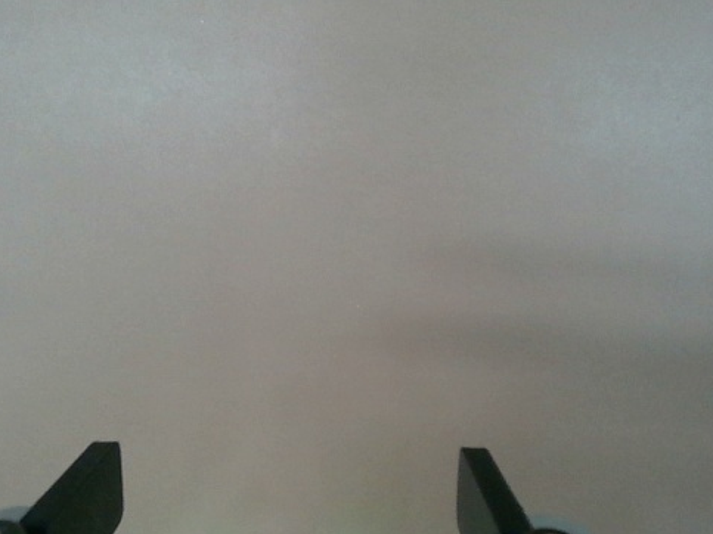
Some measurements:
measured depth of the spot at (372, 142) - 61.4 cm.
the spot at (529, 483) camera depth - 70.1 cm.
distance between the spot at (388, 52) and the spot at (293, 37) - 10.1 cm.
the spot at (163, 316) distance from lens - 64.8 cm.
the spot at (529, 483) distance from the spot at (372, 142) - 44.7 cm.
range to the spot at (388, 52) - 59.6 cm.
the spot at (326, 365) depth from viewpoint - 66.4 cm.
